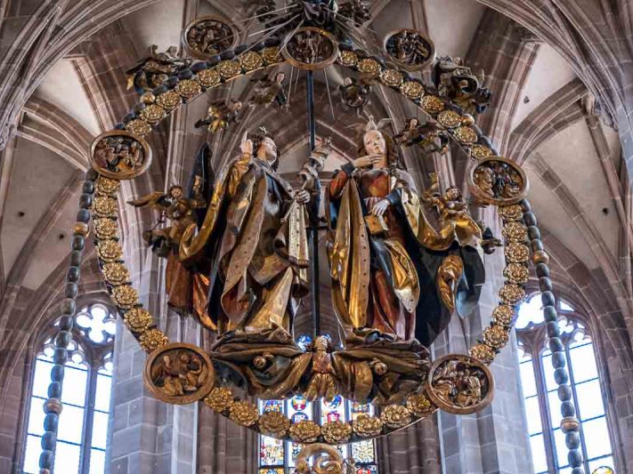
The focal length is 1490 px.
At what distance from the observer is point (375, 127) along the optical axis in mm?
10335

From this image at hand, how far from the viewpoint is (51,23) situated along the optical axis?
14.7 meters

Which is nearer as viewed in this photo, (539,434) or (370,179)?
(370,179)

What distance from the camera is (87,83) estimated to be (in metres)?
17.2

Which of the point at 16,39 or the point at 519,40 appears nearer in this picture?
the point at 16,39

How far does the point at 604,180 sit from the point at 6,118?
8.34m

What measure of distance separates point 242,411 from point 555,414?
9761 millimetres

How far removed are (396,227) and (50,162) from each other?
9.98 meters

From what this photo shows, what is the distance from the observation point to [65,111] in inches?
689

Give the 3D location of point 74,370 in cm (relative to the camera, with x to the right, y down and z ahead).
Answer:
(-304, 168, 1877)

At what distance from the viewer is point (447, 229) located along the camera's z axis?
9.57 metres

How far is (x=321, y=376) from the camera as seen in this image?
895 cm

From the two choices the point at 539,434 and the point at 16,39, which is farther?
the point at 539,434

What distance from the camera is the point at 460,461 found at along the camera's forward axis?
14755 millimetres

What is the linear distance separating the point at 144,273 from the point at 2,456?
118 inches

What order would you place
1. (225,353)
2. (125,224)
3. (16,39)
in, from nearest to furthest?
(225,353), (16,39), (125,224)

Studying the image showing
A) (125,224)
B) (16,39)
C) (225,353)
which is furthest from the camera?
(125,224)

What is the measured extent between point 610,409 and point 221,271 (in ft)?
31.3

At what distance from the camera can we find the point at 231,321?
917 cm

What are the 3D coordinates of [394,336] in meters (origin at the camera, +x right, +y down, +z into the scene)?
(0.48, 0.61, 9.11)

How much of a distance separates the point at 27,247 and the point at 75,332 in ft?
4.13

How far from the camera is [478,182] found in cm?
984

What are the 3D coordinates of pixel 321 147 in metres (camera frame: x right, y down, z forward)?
(0.04, -0.59, 9.88)
